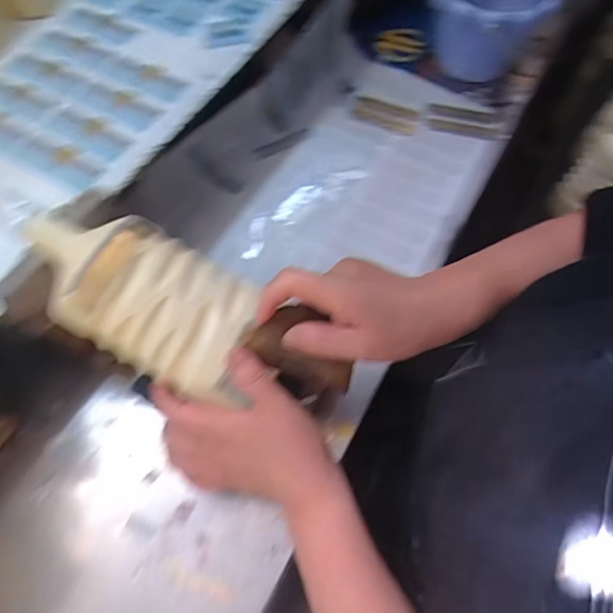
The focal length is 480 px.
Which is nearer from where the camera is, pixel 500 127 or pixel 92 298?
pixel 92 298

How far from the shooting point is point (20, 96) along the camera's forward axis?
19.01 inches

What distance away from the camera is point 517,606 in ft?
0.810

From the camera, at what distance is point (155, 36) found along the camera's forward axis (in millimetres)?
509

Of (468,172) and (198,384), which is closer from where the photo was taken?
(198,384)

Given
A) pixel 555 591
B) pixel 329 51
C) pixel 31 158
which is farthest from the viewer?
pixel 329 51

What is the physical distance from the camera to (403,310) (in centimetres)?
33.4

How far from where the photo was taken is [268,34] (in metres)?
0.529

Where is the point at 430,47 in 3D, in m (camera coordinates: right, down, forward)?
(0.181, -0.377, 0.673)

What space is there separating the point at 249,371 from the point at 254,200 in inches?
11.91

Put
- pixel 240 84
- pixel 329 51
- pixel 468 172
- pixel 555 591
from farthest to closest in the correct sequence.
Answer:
1. pixel 329 51
2. pixel 468 172
3. pixel 240 84
4. pixel 555 591

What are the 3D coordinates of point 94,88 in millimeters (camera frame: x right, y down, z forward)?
(-218, -225, 483)

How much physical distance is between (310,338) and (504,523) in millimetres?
163

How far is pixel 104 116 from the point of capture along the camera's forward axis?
0.463 metres

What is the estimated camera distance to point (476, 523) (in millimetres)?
289

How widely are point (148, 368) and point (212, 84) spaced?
303mm

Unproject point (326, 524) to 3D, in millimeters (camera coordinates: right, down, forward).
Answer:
(14, 152, 339)

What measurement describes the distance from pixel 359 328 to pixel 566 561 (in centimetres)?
16.9

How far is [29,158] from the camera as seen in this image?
0.450 metres

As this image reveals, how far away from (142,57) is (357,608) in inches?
21.03

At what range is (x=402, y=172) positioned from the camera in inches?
23.11

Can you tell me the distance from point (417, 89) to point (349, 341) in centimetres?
47.0

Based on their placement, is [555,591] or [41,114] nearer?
[555,591]
